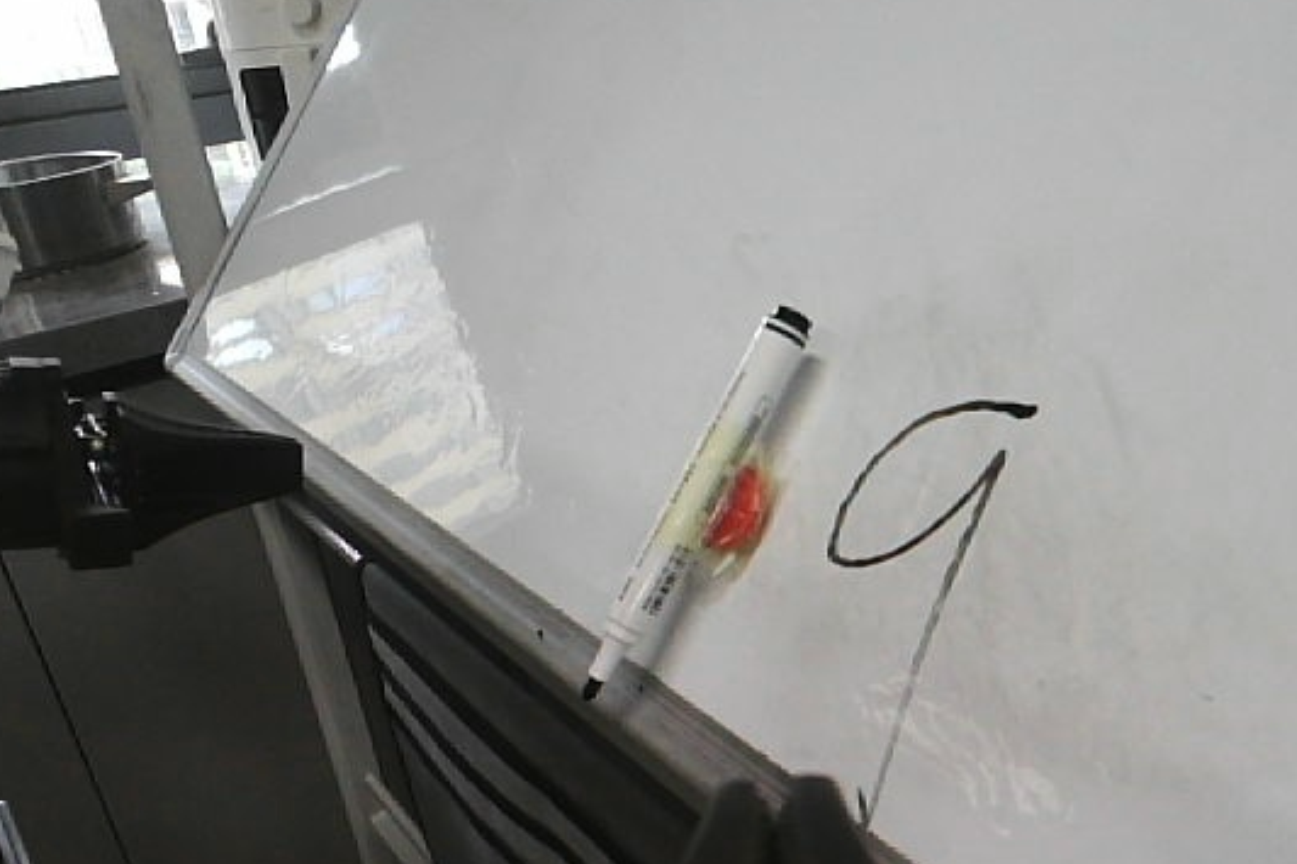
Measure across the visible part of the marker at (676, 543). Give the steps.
Physical size: about 13.1 cm
Endpoints: (608, 677), (795, 311)
Size in pixels = sqrt((795 - 608)^2 + (677 - 311)^2) = 411 px
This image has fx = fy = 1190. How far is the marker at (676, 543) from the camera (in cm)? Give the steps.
Distance from the camera = focal length * physical size / size in pixels = 1190 * 13.1 / 411 = 37.9 cm
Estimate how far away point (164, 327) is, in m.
0.942
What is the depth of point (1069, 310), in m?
0.326
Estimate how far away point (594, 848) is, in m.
0.468
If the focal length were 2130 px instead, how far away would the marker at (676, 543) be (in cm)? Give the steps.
Distance from the camera = focal length * physical size / size in pixels = 2130 * 13.1 / 411 = 67.9 cm
